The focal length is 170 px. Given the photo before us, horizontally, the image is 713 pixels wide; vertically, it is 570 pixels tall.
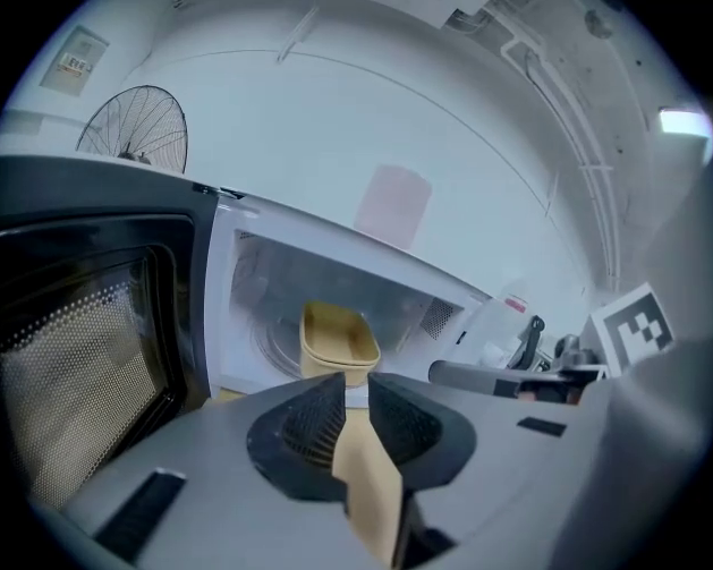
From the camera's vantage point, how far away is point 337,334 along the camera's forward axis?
33.5 centimetres

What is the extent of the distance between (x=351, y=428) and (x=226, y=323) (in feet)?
0.760

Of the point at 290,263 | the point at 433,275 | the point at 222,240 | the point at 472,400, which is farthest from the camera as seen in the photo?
the point at 290,263

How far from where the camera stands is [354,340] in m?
0.323

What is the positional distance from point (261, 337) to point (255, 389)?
0.090m

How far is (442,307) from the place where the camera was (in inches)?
10.23

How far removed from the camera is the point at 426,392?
0.075 meters

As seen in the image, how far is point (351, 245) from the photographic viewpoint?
0.509 ft

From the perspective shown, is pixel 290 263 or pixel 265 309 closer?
pixel 265 309

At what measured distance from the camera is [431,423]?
2.15 inches

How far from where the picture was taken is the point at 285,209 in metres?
0.133

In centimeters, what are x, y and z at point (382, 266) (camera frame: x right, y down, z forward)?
(2.6, -1.8, 16.9)

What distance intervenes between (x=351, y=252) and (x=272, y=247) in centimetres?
29.0

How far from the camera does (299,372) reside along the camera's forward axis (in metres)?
0.230

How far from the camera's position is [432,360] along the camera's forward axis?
0.804 feet

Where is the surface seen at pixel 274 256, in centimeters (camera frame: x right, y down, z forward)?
(-19.8, -6.9, 39.0)

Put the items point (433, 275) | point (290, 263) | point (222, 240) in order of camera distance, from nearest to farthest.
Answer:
point (222, 240), point (433, 275), point (290, 263)

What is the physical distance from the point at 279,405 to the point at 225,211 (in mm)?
153

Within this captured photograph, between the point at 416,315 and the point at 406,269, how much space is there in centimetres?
16.6

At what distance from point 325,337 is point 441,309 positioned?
0.698ft

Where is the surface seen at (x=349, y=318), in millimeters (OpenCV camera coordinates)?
(-14, 72, 354)

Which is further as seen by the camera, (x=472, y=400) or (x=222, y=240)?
(x=222, y=240)

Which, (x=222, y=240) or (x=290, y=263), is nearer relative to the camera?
(x=222, y=240)
